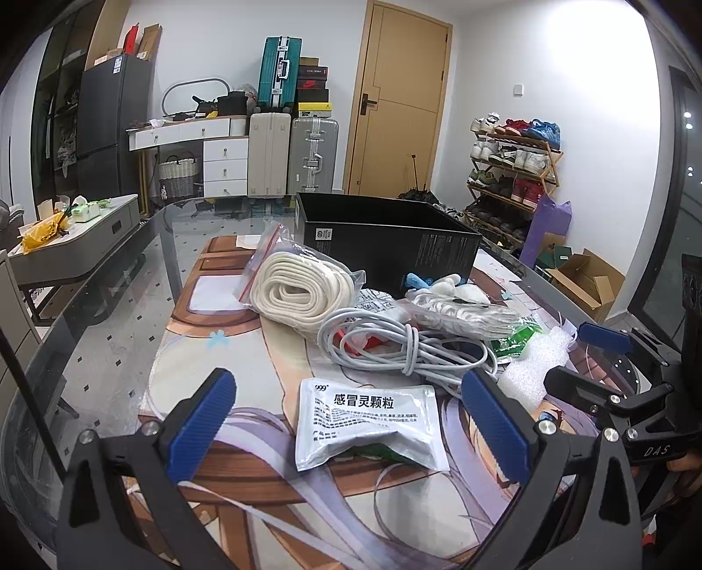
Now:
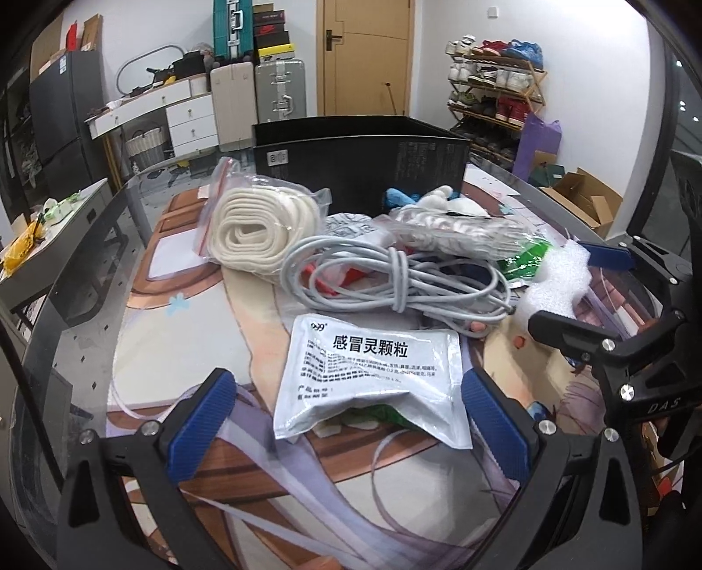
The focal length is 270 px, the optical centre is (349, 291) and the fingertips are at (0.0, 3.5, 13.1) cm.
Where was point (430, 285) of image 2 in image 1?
[433, 356]
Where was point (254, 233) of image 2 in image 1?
[297, 295]
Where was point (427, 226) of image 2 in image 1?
[437, 311]
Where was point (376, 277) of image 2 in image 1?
[390, 346]
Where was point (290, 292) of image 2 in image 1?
[322, 348]
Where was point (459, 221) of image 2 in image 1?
[462, 308]
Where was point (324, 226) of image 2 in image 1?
[355, 299]
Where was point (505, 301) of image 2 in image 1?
[492, 373]
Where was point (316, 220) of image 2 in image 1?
[351, 294]
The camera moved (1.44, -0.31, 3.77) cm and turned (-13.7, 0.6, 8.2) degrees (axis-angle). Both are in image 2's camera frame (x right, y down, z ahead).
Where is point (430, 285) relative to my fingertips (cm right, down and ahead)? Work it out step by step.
In image 1: (433, 356)
Lens distortion: small
Corrected for the turn = (433, 356) rotated by (13.7, -0.6, -8.2) degrees = (432, 278)
Parallax in y = 278 - 285 = -7 px, too small to triangulate
Estimated depth ≈ 12.8 cm
Right of the camera = (x - centre x) * depth / focal length = (430 - 349) * 12.8 / 270 = 3.8 cm
Down from the camera = (y - centre y) * depth / focal length = (285 - 291) * 12.8 / 270 = -0.3 cm
From the fingertips = (right, down, depth) - fingertips = (3.8, -0.3, 12.8) - (0.0, 3.5, 13.1) = (3.8, -3.8, -0.3) cm
Would closing now pinch that exact spot? no
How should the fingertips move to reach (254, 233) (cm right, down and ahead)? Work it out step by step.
In image 1: (297, 295)
Lens distortion: too large to triangulate
Estimated depth ≈ 15.3 cm
Right of the camera ≈ -5.7 cm
Down from the camera ≈ -3.5 cm
From the fingertips = (right, down, depth) - fingertips = (-5.7, -3.5, 15.3) - (0.0, 3.5, 13.1) = (-5.7, -7.0, 2.2) cm
Would closing now pinch that exact spot? no
